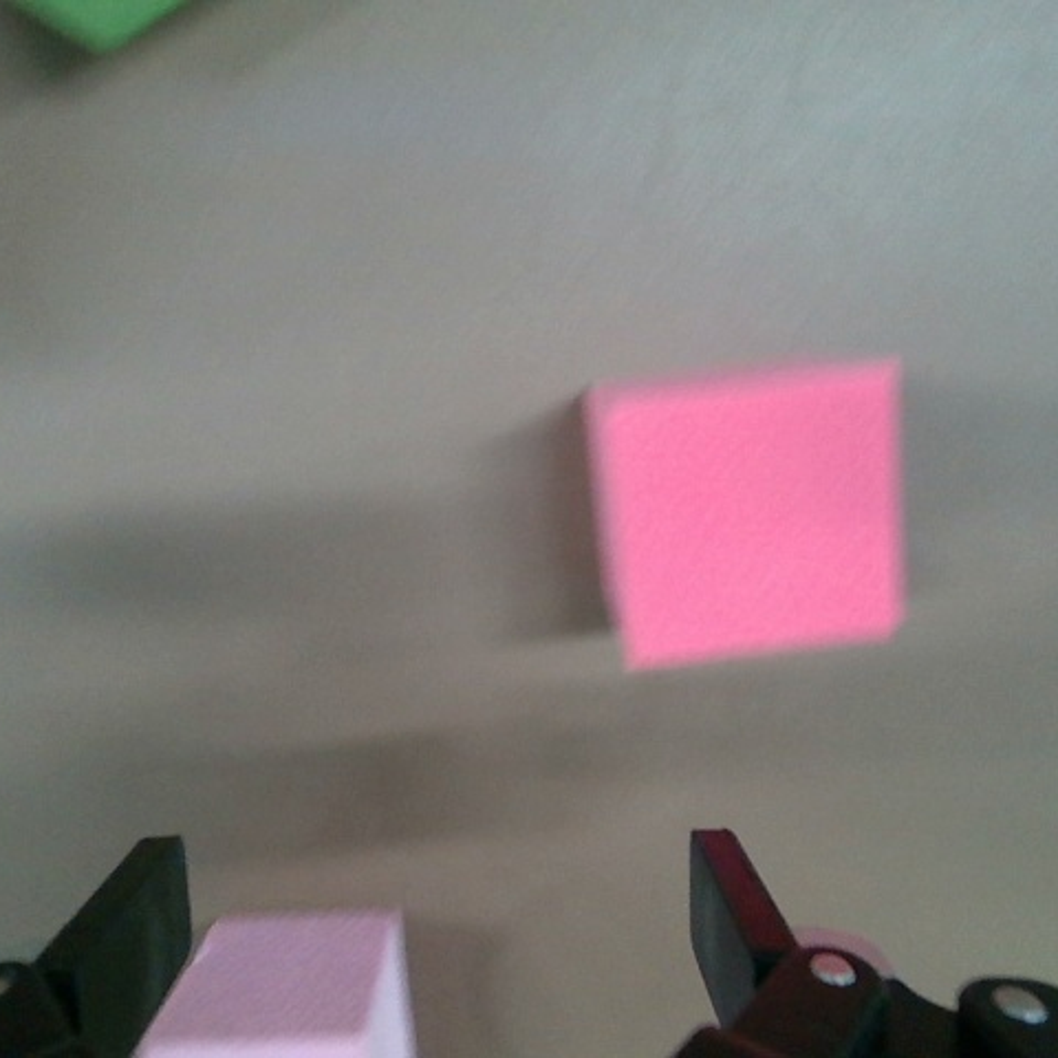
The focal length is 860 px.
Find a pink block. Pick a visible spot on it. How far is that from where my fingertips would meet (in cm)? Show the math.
Where the fingertips would meet: at (442, 843), depth ≈ 16.4 cm
Pink block: at (746, 486), depth ≈ 18.3 cm
Forward = object depth − fingertip depth = 18.3 − 16.4 = 1.9 cm
Right of the fingertips ≈ 6.4 cm
Down from the fingertips ≈ -7.0 cm
Distance = √(forward² + right² + down²) = √(1.9² + 6.4² + (-7.0)²) = 9.7 cm
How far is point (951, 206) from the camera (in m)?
0.224
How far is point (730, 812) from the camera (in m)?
0.266
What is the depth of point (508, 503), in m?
0.245
